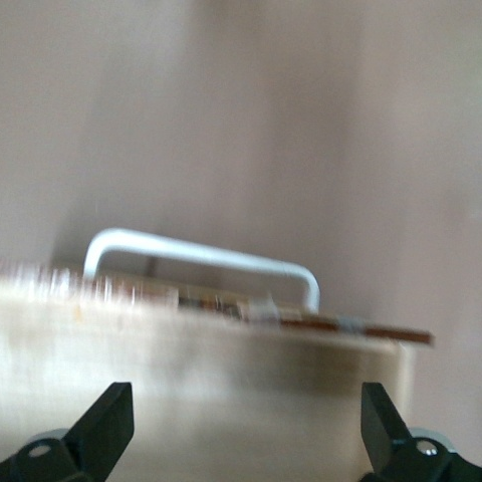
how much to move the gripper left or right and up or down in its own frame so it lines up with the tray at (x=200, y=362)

left 53 mm, then down 56 mm

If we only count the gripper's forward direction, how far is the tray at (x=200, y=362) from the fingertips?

173 mm

